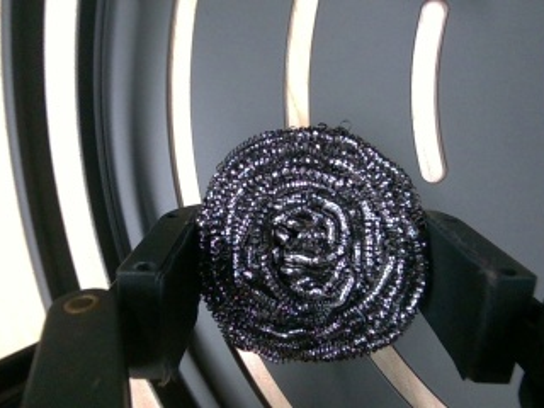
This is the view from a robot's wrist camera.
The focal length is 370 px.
grip width for the round steel-wool scourer: 4.9 cm
distance from camera to the round steel-wool scourer: 7.8 cm
